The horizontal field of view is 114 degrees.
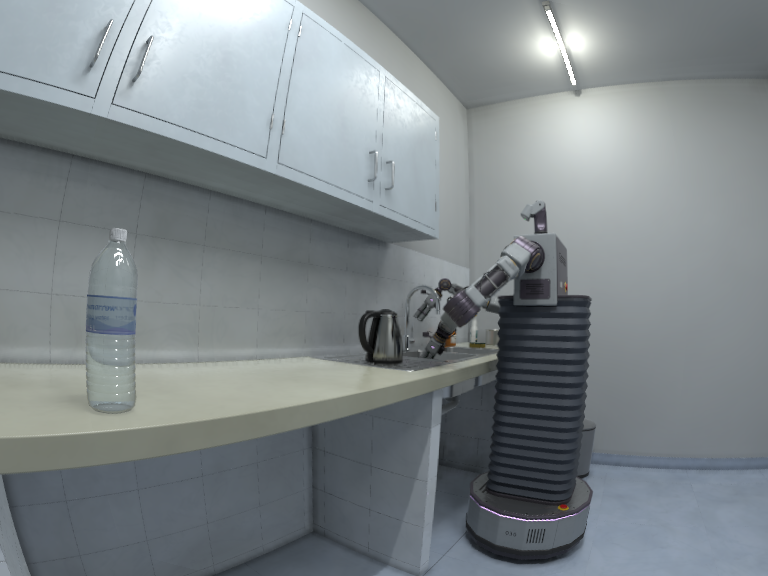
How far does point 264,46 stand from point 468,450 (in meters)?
2.499

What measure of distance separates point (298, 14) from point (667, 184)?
2577mm

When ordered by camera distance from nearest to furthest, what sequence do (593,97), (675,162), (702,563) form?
(702,563) → (675,162) → (593,97)

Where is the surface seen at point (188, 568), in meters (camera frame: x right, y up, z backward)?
(-0.710, -1.018, -1.017)

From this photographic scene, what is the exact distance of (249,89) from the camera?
3.202ft

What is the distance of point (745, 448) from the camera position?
5.471 feet

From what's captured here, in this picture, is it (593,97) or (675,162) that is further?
(593,97)

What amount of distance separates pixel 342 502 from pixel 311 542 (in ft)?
0.889

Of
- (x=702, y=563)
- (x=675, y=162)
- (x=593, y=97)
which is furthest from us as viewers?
(x=593, y=97)

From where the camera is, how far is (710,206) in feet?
6.513

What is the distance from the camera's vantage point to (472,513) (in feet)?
4.898

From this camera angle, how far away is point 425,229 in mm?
1821

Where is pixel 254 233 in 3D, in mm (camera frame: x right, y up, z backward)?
(-480, 202, -1369)

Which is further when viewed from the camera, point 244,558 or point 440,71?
point 440,71

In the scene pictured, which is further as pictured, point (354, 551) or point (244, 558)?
point (354, 551)

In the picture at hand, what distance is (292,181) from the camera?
114.0 centimetres

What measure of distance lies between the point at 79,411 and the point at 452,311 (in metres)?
1.119

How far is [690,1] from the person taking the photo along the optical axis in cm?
130.9

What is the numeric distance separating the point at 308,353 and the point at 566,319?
1.068 m

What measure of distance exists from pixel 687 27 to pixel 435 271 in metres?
2.466

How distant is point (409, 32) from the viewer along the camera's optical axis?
2.176 metres

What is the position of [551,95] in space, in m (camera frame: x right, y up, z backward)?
(1.384, 1.590, -2.715)

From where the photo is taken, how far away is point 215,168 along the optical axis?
1013 mm
